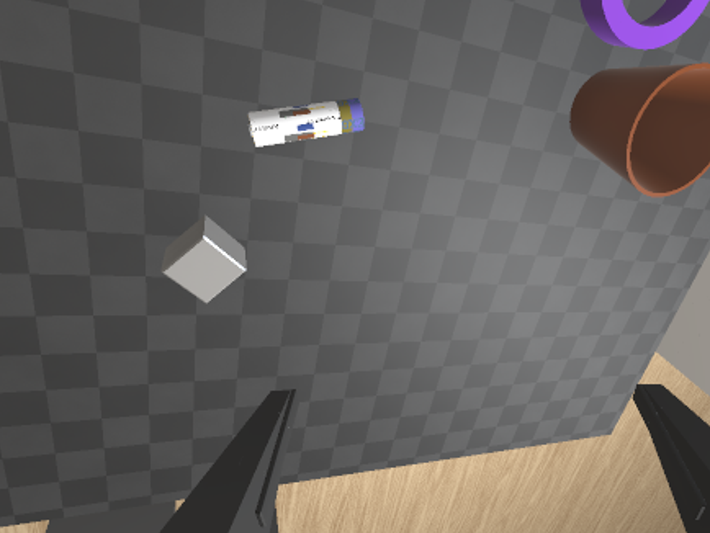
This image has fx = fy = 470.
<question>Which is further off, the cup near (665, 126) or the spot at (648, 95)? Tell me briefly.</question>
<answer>The more distant is the cup near (665, 126).</answer>
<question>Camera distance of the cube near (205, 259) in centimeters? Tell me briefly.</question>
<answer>31cm, roughly.</answer>
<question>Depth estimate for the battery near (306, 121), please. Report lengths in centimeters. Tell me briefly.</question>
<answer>Roughly 30cm from the viewpoint.</answer>
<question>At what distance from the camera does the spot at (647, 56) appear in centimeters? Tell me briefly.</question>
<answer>That's 35cm.</answer>
